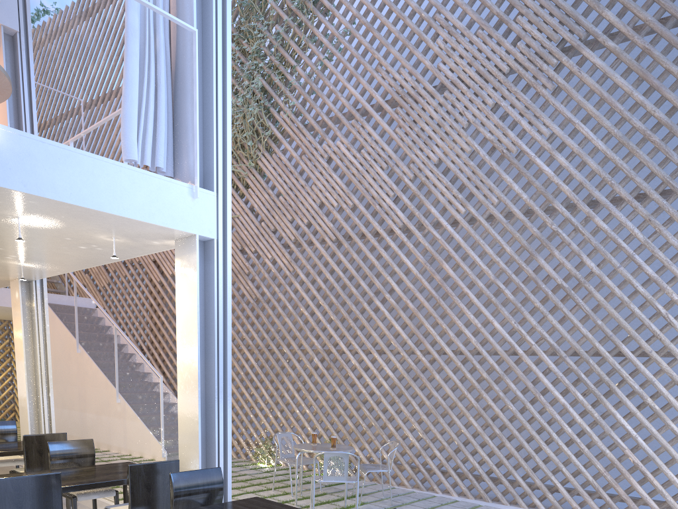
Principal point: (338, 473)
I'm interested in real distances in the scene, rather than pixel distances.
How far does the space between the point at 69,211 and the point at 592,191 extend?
98.2 inches

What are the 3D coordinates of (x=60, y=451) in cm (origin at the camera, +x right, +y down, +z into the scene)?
(-119, -10, 233)

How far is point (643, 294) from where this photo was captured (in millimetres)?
2741

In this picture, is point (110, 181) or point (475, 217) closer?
point (110, 181)

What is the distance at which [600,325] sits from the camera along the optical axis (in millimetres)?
2869

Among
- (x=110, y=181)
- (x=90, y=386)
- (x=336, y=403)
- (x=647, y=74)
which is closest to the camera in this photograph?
(x=110, y=181)

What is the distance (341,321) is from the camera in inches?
153

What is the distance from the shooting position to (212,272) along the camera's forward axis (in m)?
2.10

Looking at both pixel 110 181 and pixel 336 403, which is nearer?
pixel 110 181

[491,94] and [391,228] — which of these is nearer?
[491,94]

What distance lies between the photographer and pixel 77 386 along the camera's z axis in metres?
4.92

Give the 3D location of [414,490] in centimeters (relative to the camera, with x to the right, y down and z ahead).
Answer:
(50, 11, 364)

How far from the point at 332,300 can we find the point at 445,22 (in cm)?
168

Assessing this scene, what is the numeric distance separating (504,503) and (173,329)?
3332 millimetres

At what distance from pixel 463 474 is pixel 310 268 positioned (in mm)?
1840

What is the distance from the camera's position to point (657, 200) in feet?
8.71

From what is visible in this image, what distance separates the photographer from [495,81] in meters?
3.02

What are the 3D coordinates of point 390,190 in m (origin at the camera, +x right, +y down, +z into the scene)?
(0.33, -1.81, 3.48)

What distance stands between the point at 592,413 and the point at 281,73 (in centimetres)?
321

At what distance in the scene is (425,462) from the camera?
364cm

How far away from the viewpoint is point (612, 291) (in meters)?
2.82

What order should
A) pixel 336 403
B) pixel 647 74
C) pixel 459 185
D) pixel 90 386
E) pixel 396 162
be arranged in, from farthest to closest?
pixel 90 386, pixel 459 185, pixel 336 403, pixel 396 162, pixel 647 74

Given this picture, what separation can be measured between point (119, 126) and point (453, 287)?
3.84 meters
